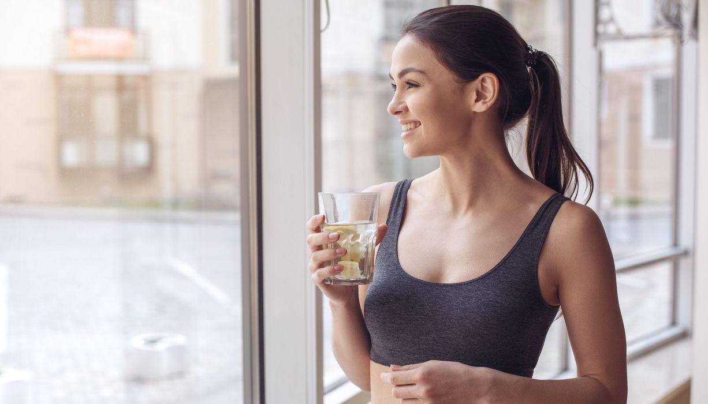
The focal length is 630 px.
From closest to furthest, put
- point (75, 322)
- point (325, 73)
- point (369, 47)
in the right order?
point (75, 322)
point (325, 73)
point (369, 47)

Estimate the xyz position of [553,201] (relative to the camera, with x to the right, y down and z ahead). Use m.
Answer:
(0.38, 0.00, 1.21)

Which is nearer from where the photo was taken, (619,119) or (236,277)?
(236,277)

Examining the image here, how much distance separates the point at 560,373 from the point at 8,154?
280cm

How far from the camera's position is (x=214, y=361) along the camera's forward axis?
162 centimetres

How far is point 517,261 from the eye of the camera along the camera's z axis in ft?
3.80

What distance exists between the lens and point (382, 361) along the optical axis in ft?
4.15

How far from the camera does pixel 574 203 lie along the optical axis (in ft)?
3.93

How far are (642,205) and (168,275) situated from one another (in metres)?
4.26

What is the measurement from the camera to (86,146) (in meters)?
1.26

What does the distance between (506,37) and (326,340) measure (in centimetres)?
120

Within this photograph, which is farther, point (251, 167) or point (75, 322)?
point (251, 167)

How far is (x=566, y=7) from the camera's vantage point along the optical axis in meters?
3.11

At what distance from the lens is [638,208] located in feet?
15.8

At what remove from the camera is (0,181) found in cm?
109

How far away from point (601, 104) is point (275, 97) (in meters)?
2.29

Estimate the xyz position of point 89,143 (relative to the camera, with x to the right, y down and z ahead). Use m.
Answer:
(-0.53, -0.12, 1.27)

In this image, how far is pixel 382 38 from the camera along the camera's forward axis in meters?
2.68

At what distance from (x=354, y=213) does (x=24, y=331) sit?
2.12 feet

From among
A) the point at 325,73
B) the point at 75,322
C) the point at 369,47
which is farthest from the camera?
the point at 369,47

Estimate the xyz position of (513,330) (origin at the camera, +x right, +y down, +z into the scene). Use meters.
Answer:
(0.29, 0.23, 1.16)

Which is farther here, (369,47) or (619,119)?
(619,119)

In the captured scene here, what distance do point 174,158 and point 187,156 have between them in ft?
0.16
